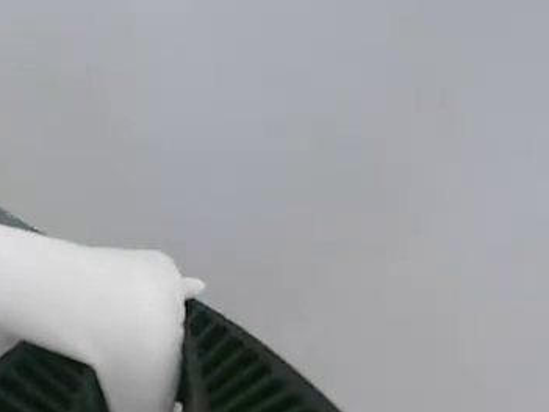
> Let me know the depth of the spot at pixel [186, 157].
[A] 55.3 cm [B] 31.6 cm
[A] 55.3 cm
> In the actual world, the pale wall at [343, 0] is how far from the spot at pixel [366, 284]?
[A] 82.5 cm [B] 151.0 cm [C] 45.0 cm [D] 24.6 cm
[D] 24.6 cm
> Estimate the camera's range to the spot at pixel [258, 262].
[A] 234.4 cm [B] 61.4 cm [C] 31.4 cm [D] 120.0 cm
[B] 61.4 cm
